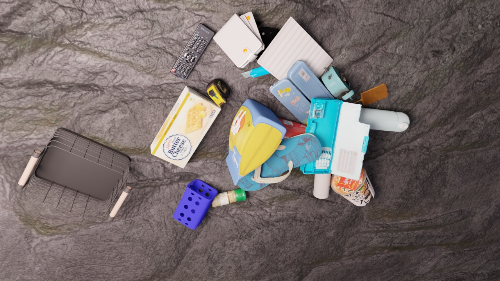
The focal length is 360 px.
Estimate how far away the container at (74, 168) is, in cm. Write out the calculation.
Endpoints: (31, 157), (125, 197)
Real size ~ 26.9 cm
Apparent size = sqrt((125 - 31)**2 + (197 - 157)**2) = 102 px
Depth = focal length * real size / apparent size = 360 * 26.9 / 102 = 94.9 cm
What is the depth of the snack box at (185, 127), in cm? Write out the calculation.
Endpoints: (204, 95), (165, 160)
Real size ~ 21.1 cm
Apparent size = sqrt((204 - 165)**2 + (160 - 95)**2) = 76 px
Depth = focal length * real size / apparent size = 360 * 21.1 / 76 = 99.9 cm
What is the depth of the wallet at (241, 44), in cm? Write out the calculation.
Endpoints: (223, 25), (254, 60)
Real size ~ 11.8 cm
Apparent size = sqrt((254 - 223)**2 + (60 - 25)**2) = 47 px
Depth = focal length * real size / apparent size = 360 * 11.8 / 47 = 90.4 cm
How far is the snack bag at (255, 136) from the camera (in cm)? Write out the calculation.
Endpoints: (273, 113), (234, 183)
Real size ~ 22.7 cm
Apparent size = sqrt((273 - 234)**2 + (183 - 113)**2) = 80 px
Depth = focal length * real size / apparent size = 360 * 22.7 / 80 = 102.2 cm
